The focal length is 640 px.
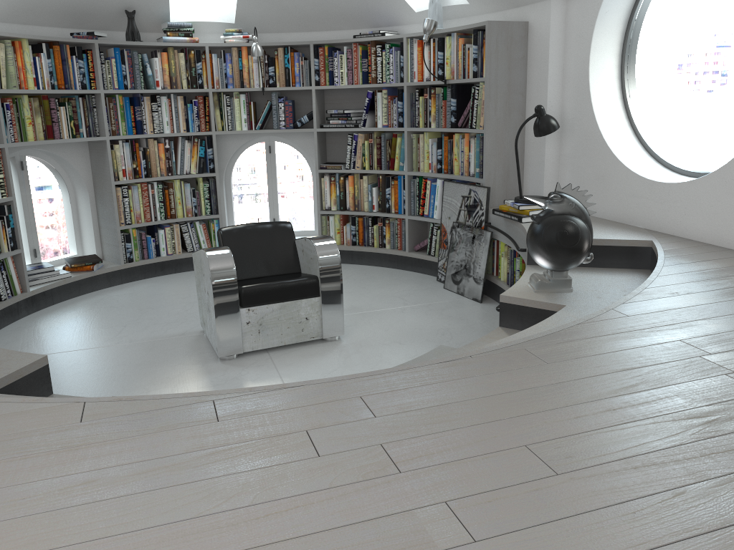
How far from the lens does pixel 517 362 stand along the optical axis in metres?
1.99

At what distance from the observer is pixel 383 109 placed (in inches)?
223

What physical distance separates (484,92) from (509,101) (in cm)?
21

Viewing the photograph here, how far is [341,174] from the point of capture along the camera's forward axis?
6.04 m

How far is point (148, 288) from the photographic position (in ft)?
17.9

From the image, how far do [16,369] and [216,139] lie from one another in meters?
4.01

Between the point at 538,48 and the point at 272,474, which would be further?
the point at 538,48

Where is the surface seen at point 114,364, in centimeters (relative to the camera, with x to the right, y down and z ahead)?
(-152, 66, 383)

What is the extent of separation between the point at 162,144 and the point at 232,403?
14.4 feet

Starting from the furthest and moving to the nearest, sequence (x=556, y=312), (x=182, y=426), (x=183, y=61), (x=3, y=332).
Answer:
(x=183, y=61) → (x=3, y=332) → (x=556, y=312) → (x=182, y=426)

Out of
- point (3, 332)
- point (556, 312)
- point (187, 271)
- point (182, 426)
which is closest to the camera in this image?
point (182, 426)

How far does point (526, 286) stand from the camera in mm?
3409

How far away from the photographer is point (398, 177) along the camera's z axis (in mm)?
5687

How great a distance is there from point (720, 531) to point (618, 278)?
2456 millimetres

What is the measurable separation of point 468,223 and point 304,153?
84.3 inches

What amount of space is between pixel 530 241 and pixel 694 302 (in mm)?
911

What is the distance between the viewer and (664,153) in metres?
18.9

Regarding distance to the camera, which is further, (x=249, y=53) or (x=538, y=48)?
(x=249, y=53)

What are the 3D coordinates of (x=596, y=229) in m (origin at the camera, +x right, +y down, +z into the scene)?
(1.43, -0.17, 3.96)

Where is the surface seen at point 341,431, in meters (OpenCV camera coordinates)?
(-0.06, 0.44, 1.60)

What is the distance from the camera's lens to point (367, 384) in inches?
73.4

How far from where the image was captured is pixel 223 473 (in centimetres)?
143

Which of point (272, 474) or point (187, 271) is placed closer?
point (272, 474)
